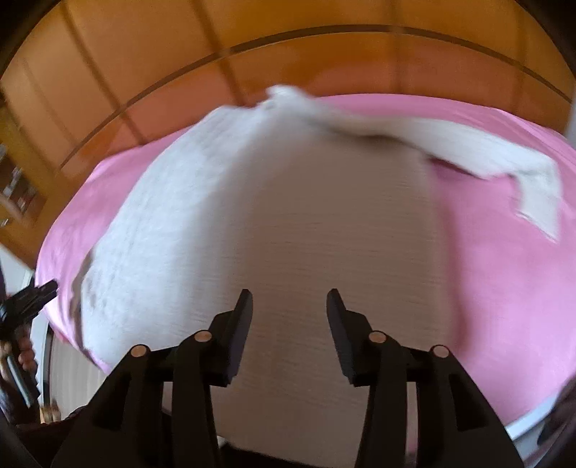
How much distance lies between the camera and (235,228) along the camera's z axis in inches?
8.60

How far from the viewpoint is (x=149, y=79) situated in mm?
363

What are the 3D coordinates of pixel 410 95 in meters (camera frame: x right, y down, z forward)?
(0.268, -0.315, 0.347)

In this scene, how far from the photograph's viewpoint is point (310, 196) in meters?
0.218

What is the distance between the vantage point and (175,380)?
0.181 feet

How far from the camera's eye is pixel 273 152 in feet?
0.879

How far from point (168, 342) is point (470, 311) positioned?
280 millimetres

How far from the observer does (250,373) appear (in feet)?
0.491

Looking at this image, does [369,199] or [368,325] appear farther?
[369,199]

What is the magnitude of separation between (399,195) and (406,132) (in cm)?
10.2

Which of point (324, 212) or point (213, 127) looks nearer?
point (324, 212)

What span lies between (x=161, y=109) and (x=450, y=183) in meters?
0.660

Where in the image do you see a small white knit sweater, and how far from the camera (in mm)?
[288, 202], 220 mm

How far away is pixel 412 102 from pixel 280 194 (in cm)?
36.3

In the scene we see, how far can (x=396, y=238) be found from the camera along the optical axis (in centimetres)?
18.1

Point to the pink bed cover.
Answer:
(504,274)

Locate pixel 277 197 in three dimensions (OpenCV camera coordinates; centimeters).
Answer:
(-0.9, -4.4, 22.5)

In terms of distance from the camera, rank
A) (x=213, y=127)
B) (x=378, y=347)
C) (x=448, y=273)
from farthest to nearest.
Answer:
(x=213, y=127)
(x=448, y=273)
(x=378, y=347)

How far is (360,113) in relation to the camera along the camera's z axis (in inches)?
12.88

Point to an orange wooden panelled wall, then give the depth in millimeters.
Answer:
(288, 54), 330 millimeters
